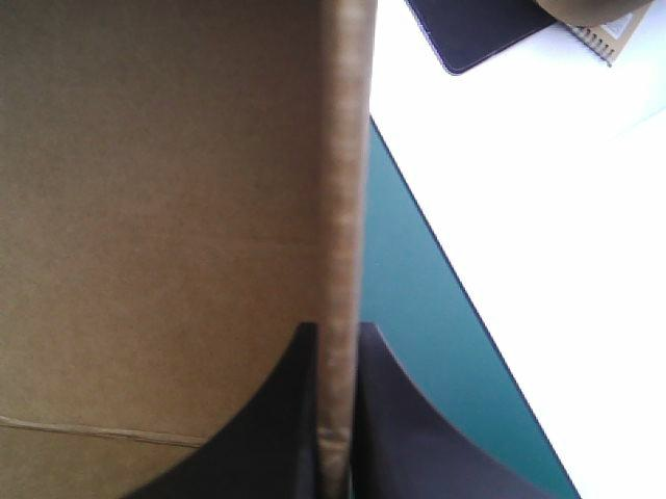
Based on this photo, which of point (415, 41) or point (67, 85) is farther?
point (415, 41)

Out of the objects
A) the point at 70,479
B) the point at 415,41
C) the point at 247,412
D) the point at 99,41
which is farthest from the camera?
the point at 415,41

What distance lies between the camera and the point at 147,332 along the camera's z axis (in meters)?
0.20

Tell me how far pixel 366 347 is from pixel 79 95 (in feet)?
0.43

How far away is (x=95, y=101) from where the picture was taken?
17.1cm

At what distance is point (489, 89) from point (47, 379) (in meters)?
0.29

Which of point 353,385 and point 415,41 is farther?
point 415,41

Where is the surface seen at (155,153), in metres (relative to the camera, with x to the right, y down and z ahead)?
(-0.059, -0.024, 0.174)

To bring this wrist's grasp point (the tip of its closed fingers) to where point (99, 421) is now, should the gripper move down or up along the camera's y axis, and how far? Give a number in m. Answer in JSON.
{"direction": "down", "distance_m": 0.048}

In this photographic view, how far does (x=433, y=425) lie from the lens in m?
0.08

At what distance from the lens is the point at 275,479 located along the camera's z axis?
0.205ft

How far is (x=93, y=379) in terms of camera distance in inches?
8.12

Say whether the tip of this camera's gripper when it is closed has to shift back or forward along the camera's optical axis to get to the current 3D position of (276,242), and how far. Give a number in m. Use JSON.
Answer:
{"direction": "forward", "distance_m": 0.057}

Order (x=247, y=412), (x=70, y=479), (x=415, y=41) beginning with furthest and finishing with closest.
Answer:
(x=415, y=41) → (x=70, y=479) → (x=247, y=412)

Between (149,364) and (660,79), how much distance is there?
35.3 cm

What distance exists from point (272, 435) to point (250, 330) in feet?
0.39

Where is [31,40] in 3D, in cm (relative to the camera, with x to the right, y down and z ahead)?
(-9.5, -5.9, 16.4)

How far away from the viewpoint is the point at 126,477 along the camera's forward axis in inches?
7.99

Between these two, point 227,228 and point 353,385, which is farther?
point 227,228

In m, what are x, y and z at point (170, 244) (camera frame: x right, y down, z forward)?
(-0.057, 0.007, 0.184)

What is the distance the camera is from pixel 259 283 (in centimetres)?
18.5

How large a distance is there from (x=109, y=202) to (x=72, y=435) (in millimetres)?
106

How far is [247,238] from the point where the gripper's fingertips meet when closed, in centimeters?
7.1

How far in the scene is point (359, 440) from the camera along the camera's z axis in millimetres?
89

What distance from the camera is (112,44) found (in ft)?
0.54

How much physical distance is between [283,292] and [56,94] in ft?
0.33

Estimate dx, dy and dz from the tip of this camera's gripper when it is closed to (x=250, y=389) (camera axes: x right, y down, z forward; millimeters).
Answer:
(-32, 31, 75)
